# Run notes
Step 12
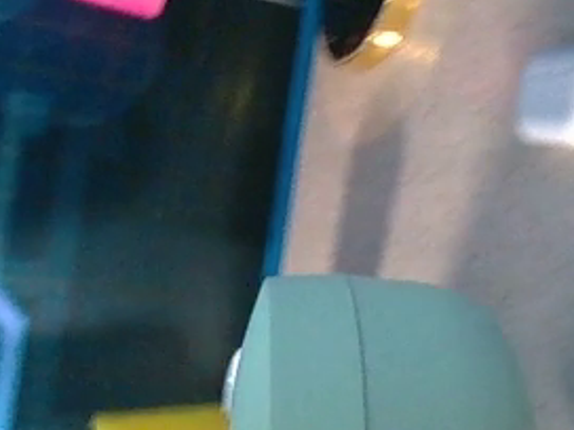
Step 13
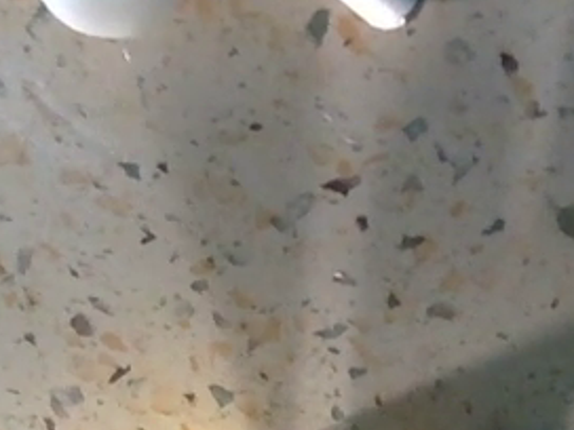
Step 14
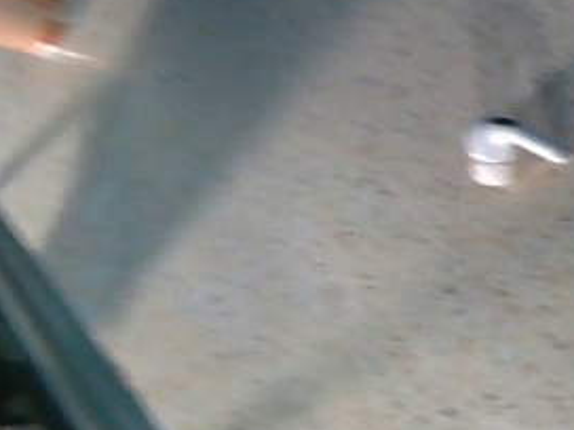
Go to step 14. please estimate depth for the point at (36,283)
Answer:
About 50.6 cm.
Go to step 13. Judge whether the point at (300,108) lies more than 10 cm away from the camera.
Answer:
Nope.
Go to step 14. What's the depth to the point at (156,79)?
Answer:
About 43.2 cm.
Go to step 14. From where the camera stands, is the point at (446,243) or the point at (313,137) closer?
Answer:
The point at (446,243).
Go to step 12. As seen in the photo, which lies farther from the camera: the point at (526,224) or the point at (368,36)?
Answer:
The point at (368,36).
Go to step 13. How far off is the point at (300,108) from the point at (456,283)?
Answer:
About 2.4 cm.
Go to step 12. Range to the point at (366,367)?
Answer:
About 7.1 cm.
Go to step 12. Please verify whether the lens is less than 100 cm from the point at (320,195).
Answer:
Yep.
